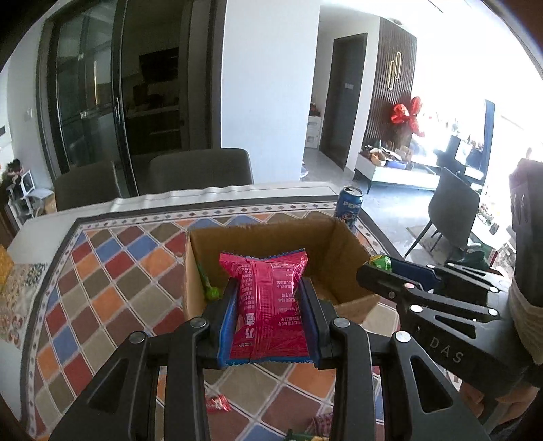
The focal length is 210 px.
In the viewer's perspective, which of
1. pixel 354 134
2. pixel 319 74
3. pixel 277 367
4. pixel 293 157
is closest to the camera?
pixel 277 367

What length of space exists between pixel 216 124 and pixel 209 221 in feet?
3.111

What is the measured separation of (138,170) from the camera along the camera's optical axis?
2.339 metres

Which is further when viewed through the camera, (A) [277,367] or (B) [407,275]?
(A) [277,367]

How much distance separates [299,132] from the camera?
4.454 ft

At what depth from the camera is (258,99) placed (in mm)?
1143

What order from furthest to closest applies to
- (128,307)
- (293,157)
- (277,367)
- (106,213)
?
(293,157) > (106,213) > (128,307) > (277,367)

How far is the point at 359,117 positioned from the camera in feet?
7.195

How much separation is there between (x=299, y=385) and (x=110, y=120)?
322.7 centimetres

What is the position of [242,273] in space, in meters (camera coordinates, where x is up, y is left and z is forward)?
(-0.024, 0.014, 0.113)

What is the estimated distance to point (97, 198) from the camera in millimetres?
639

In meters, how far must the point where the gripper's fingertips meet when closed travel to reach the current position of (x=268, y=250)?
0.195

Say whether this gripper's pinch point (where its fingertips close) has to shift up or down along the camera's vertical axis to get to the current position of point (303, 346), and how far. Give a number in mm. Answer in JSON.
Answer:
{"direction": "down", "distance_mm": 27}

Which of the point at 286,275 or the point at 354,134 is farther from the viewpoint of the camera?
the point at 354,134

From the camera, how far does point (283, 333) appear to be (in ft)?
0.319

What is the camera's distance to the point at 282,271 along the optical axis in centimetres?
11.4

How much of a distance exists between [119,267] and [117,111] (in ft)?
4.306

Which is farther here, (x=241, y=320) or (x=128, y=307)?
(x=128, y=307)

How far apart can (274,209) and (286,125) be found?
970mm

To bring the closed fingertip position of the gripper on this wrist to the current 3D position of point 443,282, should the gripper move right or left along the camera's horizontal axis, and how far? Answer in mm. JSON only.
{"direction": "right", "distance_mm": 133}

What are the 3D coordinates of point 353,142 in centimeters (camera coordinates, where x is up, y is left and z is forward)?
(117.9, -113.5, 245.3)

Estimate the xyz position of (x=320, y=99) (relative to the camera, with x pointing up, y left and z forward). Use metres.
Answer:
(2.275, -0.903, 3.035)

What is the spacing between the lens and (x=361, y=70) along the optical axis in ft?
6.378

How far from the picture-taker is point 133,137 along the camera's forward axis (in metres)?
2.562

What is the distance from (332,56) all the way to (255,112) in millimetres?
2531

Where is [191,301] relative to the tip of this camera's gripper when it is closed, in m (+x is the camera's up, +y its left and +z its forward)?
(-0.045, 0.086, 0.083)
